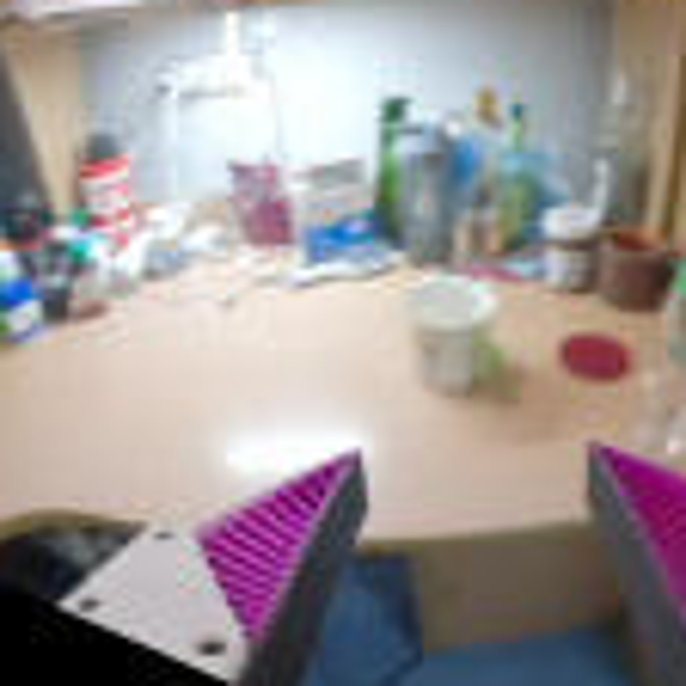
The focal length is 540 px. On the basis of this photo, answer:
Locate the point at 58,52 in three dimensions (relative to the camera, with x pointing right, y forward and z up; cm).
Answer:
(-53.5, 73.1, 45.5)

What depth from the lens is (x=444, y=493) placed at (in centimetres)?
47.3

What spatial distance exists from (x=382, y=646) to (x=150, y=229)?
3.107 ft

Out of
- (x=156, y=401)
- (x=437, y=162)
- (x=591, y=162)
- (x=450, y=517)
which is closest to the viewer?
(x=450, y=517)

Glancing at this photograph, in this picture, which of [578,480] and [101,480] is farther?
[101,480]

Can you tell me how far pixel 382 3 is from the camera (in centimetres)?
82.9

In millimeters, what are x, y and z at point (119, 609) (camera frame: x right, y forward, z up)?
(-45, 84, -51)

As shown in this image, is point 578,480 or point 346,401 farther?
point 346,401

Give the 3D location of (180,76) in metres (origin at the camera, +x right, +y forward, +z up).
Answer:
(-0.337, 0.905, 0.482)

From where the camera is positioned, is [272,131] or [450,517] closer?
[450,517]

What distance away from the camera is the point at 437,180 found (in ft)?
2.409

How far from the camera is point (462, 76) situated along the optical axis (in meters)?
0.894

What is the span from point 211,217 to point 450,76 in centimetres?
51.9

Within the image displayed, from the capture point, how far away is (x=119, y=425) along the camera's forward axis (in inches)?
22.84

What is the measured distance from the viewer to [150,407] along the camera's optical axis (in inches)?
23.81

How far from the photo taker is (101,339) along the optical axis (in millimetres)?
728

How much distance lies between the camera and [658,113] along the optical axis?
0.604m

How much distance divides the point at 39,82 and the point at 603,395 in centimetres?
94.6

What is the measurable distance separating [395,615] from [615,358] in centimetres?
83.1

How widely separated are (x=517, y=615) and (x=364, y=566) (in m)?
0.442

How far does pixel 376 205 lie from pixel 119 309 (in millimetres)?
455

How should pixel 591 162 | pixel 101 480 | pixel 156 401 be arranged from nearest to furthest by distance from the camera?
pixel 101 480 → pixel 156 401 → pixel 591 162

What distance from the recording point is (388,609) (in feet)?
3.699
